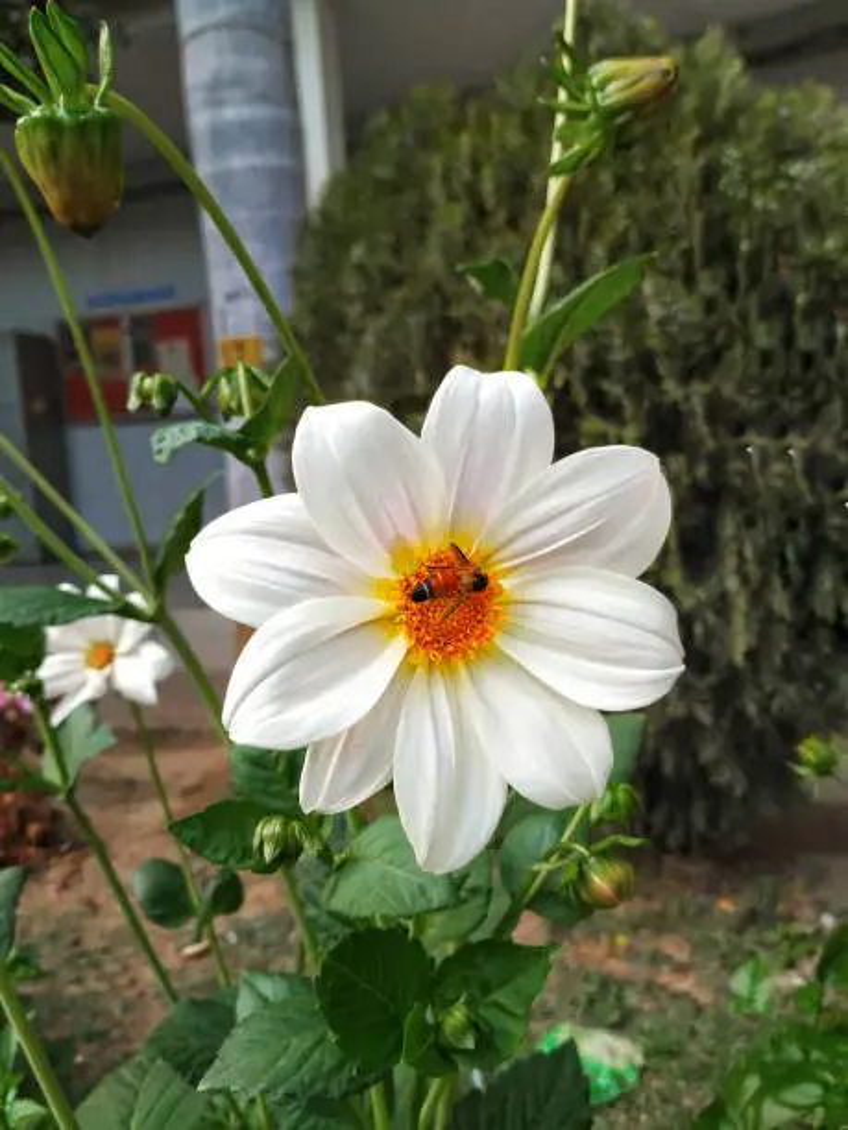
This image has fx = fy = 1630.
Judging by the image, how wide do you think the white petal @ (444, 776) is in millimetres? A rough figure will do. ~19mm.
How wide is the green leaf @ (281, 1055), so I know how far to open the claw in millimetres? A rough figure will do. ~28mm.
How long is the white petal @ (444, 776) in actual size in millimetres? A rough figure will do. ~38mm.
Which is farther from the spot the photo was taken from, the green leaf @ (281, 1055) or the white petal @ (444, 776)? The green leaf.
